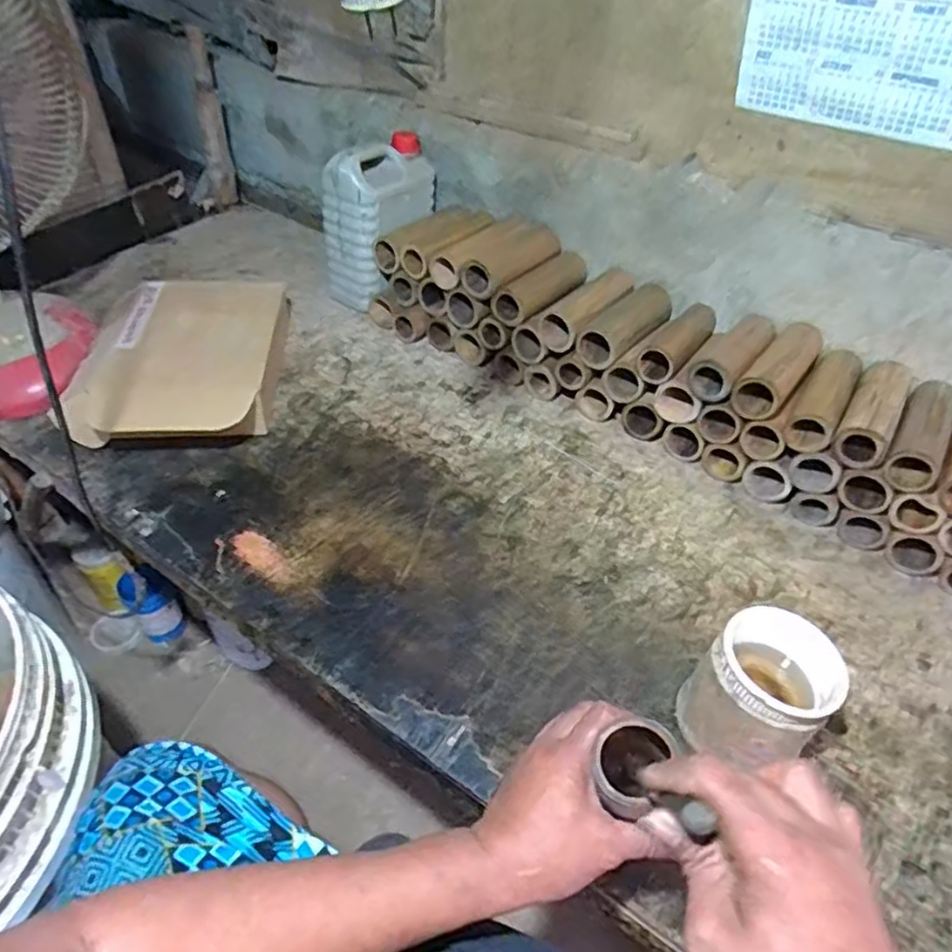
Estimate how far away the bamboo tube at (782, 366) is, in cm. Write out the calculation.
Opposite edges: (815, 327), (741, 417)
True size ≈ 14.5 cm
Apparent size = √((815 - 741)² + (417 - 327)²) = 117 px
Focal length ≈ 660 px
Depth = focal length · true size / apparent size = 660 · 14.5 / 117 = 81.8 cm
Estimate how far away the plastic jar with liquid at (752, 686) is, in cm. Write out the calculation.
Opposite edges: (794, 612), (695, 751)
True size ≈ 14.4 cm
Apparent size = √((794 - 695)² + (751 - 612)²) = 171 px
Depth = focal length · true size / apparent size = 660 · 14.4 / 171 = 55.6 cm
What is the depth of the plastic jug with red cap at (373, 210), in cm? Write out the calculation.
Opposite edges: (367, 144), (366, 311)
True size ≈ 26.8 cm
Apparent size = √((367 - 366)² + (311 - 144)²) = 167 px
Depth = focal length · true size / apparent size = 660 · 26.8 / 167 = 105.9 cm
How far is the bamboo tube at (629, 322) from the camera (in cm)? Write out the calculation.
Opposite edges: (580, 359), (666, 290)
True size ≈ 15.1 cm
Apparent size = √((666 - 580)² + (359 - 290)²) = 110 px
Depth = focal length · true size / apparent size = 660 · 15.1 / 110 = 90.6 cm
